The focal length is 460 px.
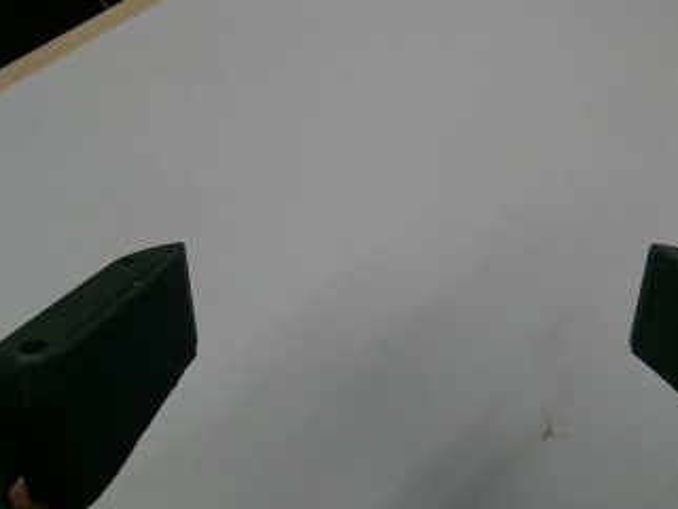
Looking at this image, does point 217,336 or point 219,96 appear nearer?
point 217,336

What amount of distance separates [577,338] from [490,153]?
0.301ft

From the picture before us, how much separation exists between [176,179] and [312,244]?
0.304ft

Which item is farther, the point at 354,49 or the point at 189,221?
the point at 354,49

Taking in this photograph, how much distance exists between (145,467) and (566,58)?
0.851 feet

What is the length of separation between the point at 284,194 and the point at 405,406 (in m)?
0.115

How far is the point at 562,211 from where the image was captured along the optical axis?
0.582ft

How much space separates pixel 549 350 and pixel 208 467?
0.403ft

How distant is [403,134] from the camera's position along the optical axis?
0.732 ft

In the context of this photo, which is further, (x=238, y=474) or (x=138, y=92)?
(x=138, y=92)

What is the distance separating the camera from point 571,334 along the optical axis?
0.151 meters

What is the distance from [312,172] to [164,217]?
76mm

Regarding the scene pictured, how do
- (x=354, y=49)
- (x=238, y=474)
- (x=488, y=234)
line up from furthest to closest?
(x=354, y=49), (x=488, y=234), (x=238, y=474)

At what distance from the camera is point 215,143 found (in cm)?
25.5

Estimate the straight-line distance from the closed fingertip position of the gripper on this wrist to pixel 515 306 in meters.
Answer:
0.070

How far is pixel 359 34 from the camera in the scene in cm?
27.8

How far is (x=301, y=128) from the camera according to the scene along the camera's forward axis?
9.61 inches

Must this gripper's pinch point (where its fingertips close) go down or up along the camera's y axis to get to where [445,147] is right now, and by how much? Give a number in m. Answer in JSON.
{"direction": "up", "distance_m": 0.052}

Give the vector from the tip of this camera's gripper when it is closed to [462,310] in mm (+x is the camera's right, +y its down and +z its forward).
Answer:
(26, 19, 56)

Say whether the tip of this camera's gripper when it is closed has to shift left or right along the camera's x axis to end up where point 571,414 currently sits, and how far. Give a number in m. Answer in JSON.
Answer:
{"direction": "right", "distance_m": 0.053}

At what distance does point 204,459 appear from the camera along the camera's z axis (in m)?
0.163

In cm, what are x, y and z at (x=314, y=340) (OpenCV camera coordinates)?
(-0.9, 3.3, 17.6)

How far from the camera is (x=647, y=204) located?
0.554ft

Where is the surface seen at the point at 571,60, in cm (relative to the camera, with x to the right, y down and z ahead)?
(11.7, -9.8, 22.2)

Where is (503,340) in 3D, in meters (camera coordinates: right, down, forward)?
(0.058, 0.030, 0.157)

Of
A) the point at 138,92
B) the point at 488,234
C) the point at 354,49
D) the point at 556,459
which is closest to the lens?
the point at 556,459

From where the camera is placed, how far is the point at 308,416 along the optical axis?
6.33 inches
